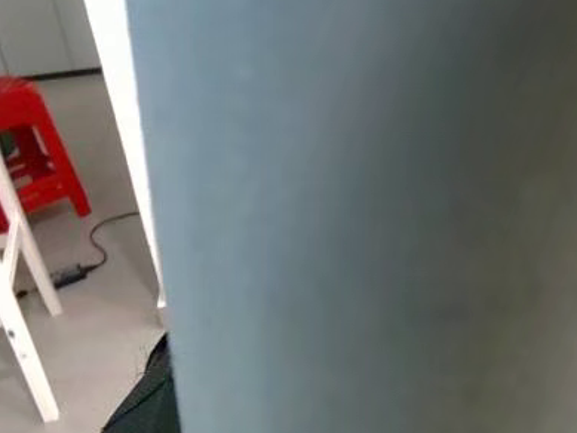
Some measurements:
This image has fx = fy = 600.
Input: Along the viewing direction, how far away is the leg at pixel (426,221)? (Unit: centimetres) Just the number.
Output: 4.6
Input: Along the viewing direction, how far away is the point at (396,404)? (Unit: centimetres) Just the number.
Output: 5.2
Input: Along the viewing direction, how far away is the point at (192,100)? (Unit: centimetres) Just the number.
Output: 5.0
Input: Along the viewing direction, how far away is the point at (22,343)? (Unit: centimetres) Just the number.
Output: 113.3
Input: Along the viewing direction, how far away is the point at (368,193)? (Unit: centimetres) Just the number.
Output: 4.6
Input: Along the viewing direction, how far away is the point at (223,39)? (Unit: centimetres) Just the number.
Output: 4.6
